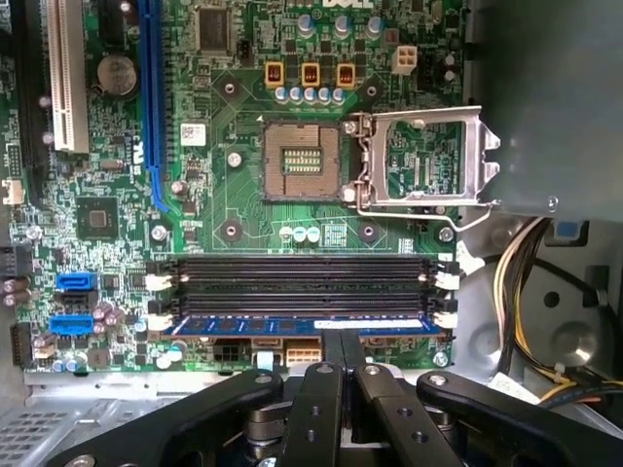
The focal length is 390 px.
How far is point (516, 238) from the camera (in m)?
0.205
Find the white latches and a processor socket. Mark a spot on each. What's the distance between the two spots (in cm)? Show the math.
White latches: pixel (447, 317), depth ≈ 19.9 cm
Processor socket: pixel (303, 161), depth ≈ 20.5 cm
Gap in the image plane ≈ 11.1 cm
Depth gap = 20.5 - 19.9 = 0.6 cm
Total distance = sqrt(gap in the image plane^2 + depth gap^2) = sqrt(11.1^2 + 0.6^2) = 11.1 cm
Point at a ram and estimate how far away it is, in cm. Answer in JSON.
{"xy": [303, 324], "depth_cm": 19.9}
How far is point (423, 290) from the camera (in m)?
0.211
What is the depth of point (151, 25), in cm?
18.8
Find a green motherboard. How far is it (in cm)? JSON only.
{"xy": [225, 208], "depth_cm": 20.7}
